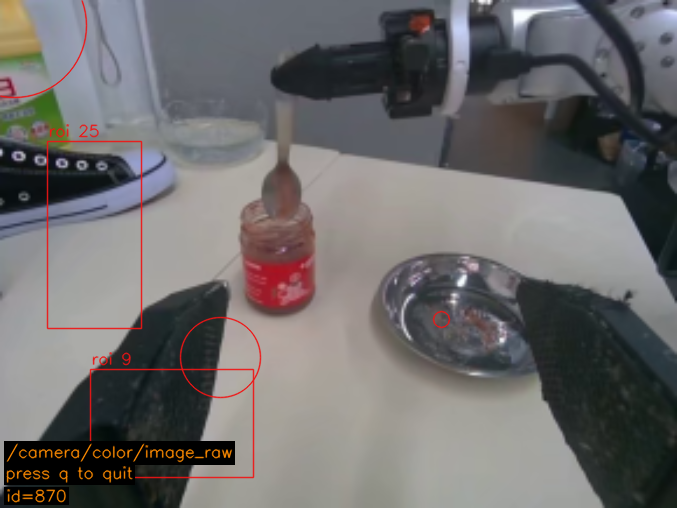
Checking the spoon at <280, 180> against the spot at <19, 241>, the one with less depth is the spoon at <280, 180>.
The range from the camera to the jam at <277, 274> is 30.3 cm.
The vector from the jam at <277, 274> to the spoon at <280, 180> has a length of 6.8 cm.
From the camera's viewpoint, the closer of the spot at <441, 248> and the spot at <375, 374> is the spot at <375, 374>.
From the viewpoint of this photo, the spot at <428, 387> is 27.4 cm away.
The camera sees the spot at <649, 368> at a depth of 6.0 cm.
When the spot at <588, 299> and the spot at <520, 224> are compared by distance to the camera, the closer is the spot at <588, 299>.
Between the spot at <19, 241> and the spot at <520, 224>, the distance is 52.4 cm.
